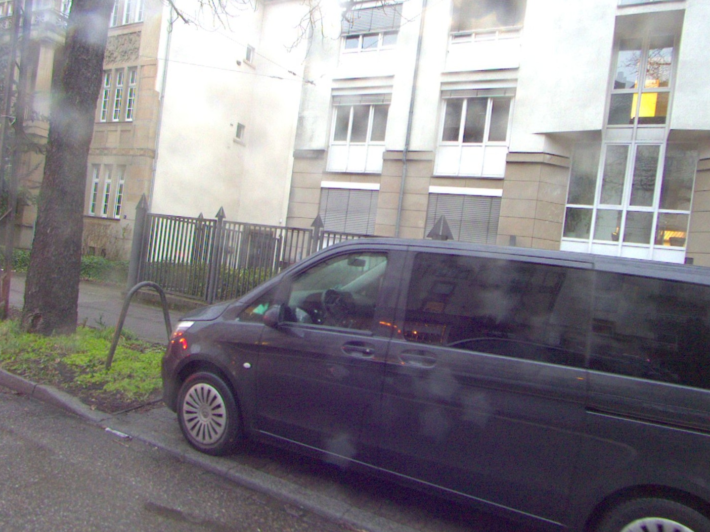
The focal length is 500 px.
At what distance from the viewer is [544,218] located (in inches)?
525

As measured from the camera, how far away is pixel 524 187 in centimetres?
1348

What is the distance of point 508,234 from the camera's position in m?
13.6

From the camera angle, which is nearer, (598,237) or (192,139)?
(598,237)

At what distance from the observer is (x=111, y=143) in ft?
70.6

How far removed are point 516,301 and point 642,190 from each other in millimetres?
19003

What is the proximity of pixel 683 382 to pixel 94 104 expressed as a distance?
23.5 feet

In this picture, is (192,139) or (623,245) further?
(192,139)

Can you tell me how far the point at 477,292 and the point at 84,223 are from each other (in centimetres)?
581

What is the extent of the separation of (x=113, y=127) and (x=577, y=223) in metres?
18.8

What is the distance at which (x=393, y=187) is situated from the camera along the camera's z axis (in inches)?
602

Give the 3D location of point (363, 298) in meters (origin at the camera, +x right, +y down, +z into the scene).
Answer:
(0.09, 0.33, 5.22)

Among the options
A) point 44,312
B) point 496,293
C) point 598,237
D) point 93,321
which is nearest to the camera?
point 496,293

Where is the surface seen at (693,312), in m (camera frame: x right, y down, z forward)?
(1.78, 0.24, 2.60)

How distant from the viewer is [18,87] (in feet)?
23.0

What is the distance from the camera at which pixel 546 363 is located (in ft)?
9.25

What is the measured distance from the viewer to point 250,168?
84.0 feet

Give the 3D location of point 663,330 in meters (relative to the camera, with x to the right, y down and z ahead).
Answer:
(1.65, 0.33, 2.66)

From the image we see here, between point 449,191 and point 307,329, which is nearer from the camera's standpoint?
point 307,329

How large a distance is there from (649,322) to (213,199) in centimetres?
2322

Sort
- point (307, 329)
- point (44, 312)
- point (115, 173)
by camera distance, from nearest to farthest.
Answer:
point (307, 329)
point (44, 312)
point (115, 173)

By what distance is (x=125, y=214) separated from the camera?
2096 cm

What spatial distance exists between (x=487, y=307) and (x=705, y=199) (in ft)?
38.7
